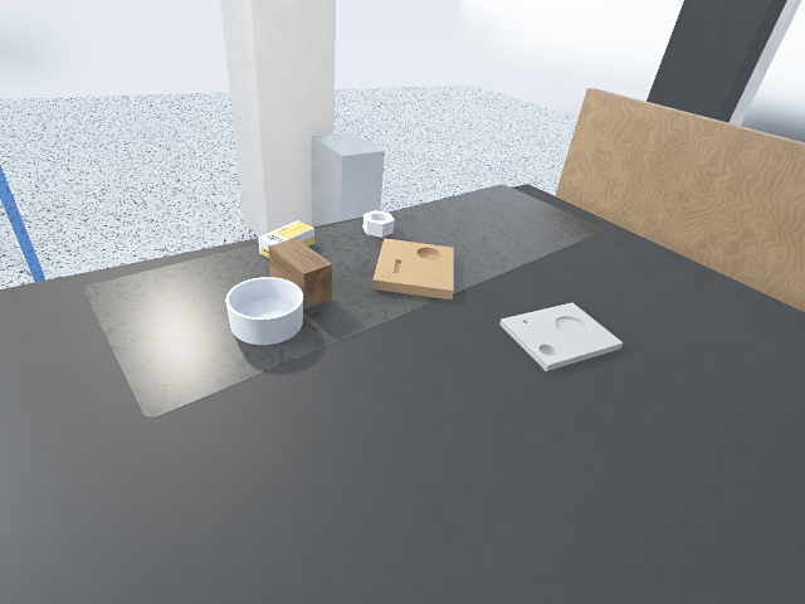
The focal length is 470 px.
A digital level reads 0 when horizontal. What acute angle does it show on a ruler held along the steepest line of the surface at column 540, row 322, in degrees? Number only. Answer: 0
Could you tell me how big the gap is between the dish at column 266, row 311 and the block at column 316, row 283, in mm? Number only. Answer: 6
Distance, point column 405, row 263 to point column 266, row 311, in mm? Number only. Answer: 181
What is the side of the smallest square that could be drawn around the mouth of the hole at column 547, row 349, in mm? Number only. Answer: 17
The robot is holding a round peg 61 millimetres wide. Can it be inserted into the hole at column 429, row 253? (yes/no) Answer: No
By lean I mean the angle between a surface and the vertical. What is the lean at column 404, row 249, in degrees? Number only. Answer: 90
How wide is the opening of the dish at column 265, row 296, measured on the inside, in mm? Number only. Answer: 67
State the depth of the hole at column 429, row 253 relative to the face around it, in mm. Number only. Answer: 8
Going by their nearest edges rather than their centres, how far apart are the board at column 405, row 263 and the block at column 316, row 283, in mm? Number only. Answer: 51
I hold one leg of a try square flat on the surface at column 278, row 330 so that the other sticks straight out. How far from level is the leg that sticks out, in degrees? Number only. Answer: 2
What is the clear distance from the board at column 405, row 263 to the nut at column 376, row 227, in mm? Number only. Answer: 27
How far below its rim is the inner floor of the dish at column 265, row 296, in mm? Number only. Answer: 23
